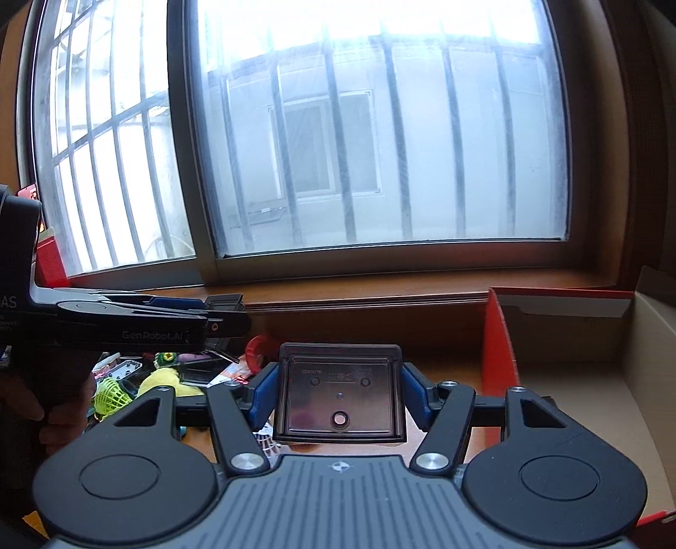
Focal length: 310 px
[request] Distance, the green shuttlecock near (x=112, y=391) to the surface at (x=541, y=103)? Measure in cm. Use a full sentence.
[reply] Measured point to point, the green shuttlecock near (x=112, y=391) and the surface at (x=541, y=103) are 91.2 cm apart.
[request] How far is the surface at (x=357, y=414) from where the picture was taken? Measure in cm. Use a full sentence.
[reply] Relative to the camera, the surface at (x=357, y=414) sits at a depth of 11.4 cm.
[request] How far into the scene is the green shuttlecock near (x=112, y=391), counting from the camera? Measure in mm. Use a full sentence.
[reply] The distance between the lens and the green shuttlecock near (x=112, y=391) is 346 mm.
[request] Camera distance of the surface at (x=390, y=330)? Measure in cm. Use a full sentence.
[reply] From the lens, the surface at (x=390, y=330) is about 43.5 cm away.
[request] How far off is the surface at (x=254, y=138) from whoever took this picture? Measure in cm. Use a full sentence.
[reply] The range from the camera to the surface at (x=254, y=138) is 58.1 cm.
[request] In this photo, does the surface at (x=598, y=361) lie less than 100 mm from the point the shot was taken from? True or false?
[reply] false
